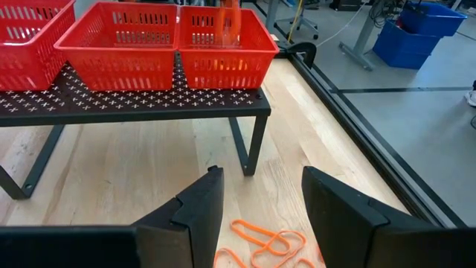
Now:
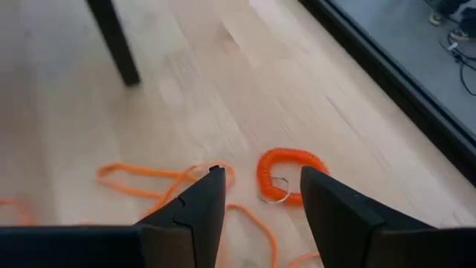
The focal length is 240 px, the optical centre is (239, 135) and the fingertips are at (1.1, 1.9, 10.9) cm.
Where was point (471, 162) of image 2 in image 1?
out of view
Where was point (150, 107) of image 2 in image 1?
[257, 191]
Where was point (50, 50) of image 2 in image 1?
[205, 148]
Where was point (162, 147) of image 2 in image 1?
[264, 216]
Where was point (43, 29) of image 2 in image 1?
[202, 135]
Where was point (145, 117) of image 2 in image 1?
[255, 197]
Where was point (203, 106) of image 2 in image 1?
[287, 197]
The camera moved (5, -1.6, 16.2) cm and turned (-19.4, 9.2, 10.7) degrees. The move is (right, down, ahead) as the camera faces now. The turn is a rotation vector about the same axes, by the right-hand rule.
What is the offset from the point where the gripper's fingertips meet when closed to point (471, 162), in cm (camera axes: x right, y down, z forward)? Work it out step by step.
Match in image 1: out of view, so can't triangulate
Depth by eye ≈ 20.4 cm
Right of the camera ≈ 20.0 cm
Down from the camera ≈ 2.4 cm
From the fingertips = (right, down, depth) − fingertips = (20.0, 2.4, 20.4) − (1.1, 1.9, 10.9) = (18.9, 0.5, 9.5) cm
Would the fingertips close on that exact spot? no
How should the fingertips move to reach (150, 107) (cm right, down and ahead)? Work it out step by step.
Match in image 1: (257, 191)
Lens distortion: small
Corrected for the turn = (257, 191) rotated by (19.4, -9.2, -10.7) degrees = (221, 108)
Disparity in x = 221 − 150 = 71 px
Pixels from centre = 221 − 239 = -18 px
Depth = (focal length × move right − pixels from centre × move ahead) ÷ disparity = (240 × 5 − (-18) × 16.2) ÷ 71 = (1200 − (-291.6)) ÷ 71 = 1491.6 ÷ 71 = 21.0 cm
Right of the camera = (x − centre x) × depth ÷ focal length = (150 − 239) × 21.0 ÷ 240 = -7.8 cm
Down from the camera = (y − centre y) × depth ÷ focal length = (107 − 135) × 21.0 ÷ 240 = -2.5 cm
From the fingertips = (right, down, depth) − fingertips = (-7.8, -2.5, 21.0) − (1.1, 1.9, 10.9) = (-8.9, -4.4, 10.1) cm
Would the fingertips close on that exact spot? no
